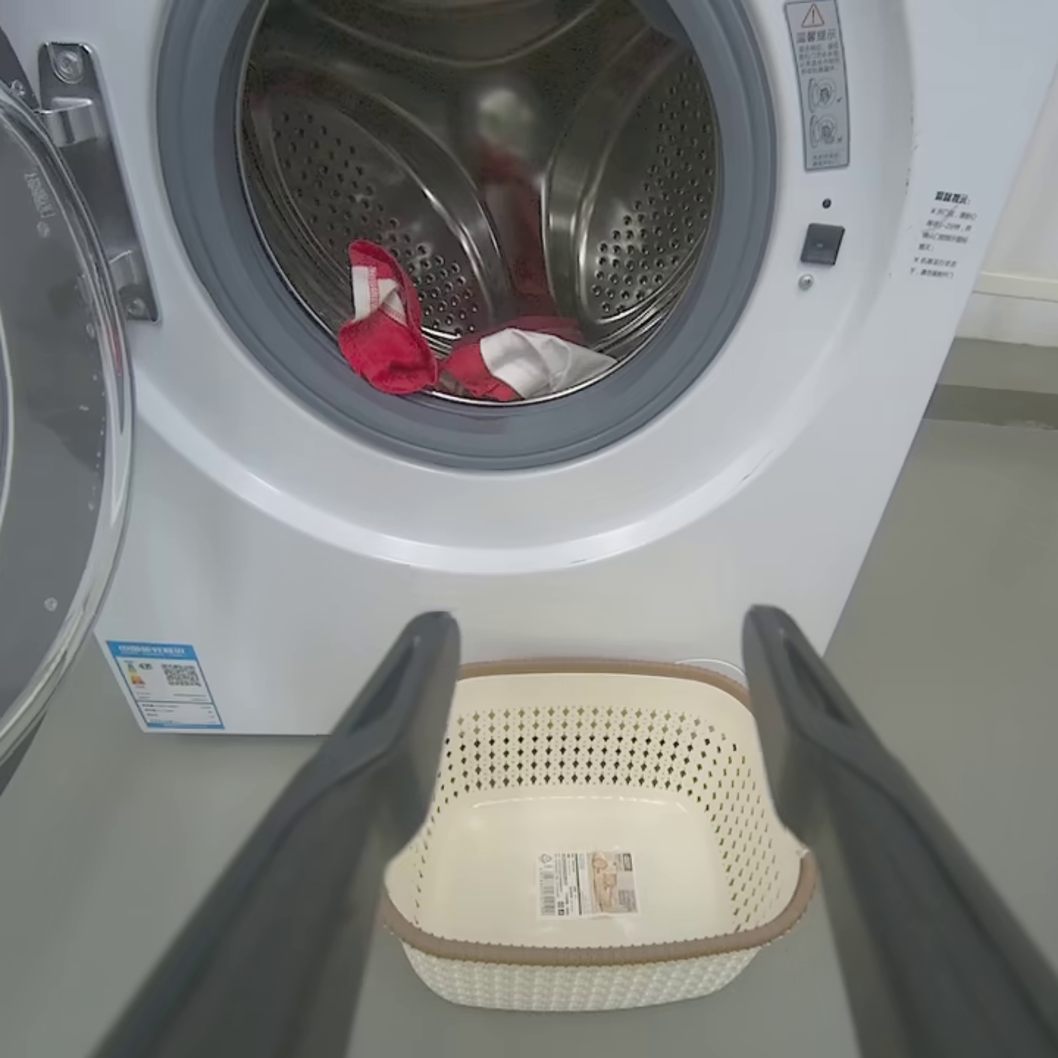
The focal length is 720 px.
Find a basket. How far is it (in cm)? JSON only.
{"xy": [601, 876], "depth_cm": 56.9}
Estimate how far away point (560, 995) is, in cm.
43.6
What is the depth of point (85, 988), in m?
0.473
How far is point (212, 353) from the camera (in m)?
0.424
